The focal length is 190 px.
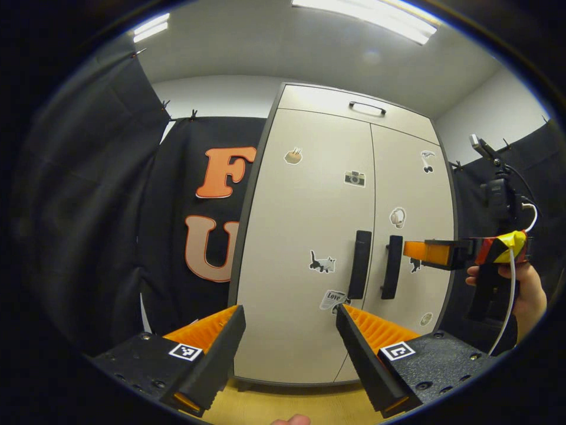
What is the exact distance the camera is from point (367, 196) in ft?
1.24

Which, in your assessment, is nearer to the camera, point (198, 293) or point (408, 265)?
point (408, 265)

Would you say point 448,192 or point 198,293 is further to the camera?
point 198,293

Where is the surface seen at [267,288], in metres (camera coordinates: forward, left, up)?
(0.343, 0.032, -0.170)

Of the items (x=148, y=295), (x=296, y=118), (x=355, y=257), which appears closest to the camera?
(x=355, y=257)

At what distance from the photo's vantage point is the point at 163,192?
77.4 centimetres

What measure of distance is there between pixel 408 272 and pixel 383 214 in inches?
6.46

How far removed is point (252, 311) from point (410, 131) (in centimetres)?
68.9

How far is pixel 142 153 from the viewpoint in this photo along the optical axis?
0.68m

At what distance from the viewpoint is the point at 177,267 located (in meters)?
0.78

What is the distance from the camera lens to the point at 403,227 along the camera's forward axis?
1.169 ft

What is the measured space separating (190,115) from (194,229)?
32.77 inches

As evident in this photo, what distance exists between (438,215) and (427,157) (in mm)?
196

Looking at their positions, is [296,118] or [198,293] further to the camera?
[198,293]

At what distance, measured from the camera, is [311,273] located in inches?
13.67

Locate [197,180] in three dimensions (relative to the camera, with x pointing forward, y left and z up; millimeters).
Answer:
(835, 416, 176)

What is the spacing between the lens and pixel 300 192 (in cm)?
38.4

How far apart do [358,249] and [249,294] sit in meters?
0.23

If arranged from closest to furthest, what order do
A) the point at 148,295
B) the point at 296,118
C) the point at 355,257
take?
the point at 355,257, the point at 296,118, the point at 148,295

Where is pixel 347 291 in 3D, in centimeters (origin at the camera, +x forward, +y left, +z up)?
(33.6, -12.9, -18.3)

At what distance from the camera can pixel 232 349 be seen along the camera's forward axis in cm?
9.5

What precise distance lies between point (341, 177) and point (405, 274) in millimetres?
289

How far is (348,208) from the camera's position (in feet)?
1.22
